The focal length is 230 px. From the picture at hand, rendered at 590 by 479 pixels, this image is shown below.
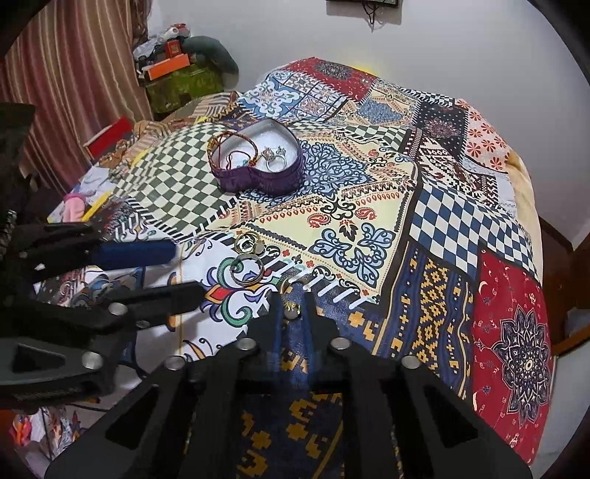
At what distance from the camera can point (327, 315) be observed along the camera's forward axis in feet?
0.40

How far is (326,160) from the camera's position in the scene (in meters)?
0.25

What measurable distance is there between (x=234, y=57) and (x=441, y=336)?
1868mm

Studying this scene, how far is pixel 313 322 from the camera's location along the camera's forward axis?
94 mm

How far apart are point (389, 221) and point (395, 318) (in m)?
0.08

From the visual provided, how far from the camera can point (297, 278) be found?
0.461ft

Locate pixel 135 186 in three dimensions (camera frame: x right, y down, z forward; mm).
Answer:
(-209, -78, 257)

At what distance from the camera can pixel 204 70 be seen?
119.4 centimetres

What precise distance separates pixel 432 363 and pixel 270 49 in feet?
5.55

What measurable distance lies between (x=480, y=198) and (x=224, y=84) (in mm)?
1893

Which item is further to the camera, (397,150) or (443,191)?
(397,150)

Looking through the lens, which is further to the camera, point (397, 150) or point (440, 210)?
point (397, 150)

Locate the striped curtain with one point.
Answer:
(73, 92)

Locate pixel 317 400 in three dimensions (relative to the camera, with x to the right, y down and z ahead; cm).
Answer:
(1.5, 7.6, 9.1)

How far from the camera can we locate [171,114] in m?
0.95

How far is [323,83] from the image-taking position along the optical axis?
0.47 meters

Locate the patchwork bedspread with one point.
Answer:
(368, 221)

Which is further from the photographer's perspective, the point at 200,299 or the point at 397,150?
the point at 397,150

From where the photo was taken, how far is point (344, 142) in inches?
11.16
